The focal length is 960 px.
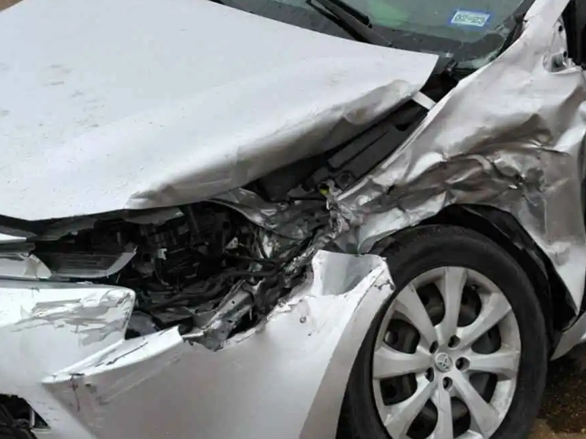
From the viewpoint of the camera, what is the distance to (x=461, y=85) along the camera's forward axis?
2.45 metres

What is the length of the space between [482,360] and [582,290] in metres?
0.41

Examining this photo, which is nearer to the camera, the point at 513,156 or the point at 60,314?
the point at 60,314

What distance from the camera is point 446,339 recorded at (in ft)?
8.22

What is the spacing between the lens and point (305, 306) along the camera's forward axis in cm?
220

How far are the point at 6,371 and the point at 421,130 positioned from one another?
3.62ft

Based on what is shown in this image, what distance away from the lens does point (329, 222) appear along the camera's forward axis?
91.5 inches

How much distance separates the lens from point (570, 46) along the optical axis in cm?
265

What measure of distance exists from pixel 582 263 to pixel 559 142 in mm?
390

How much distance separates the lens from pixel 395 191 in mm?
2357

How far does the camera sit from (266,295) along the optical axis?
2211 mm

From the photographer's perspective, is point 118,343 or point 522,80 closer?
point 118,343

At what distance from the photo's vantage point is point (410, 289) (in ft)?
7.86

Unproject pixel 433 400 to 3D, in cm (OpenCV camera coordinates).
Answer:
(37, 47, 252)

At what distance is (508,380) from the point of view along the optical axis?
2658mm

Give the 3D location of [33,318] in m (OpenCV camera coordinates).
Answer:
(-0.54, 0.20, 2.07)

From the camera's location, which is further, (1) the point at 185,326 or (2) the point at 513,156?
(2) the point at 513,156

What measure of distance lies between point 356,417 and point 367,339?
197 millimetres

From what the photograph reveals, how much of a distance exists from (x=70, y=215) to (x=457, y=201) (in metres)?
0.97

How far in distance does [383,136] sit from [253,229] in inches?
16.2

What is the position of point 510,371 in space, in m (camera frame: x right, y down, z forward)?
(0.61, 0.42, 2.64)
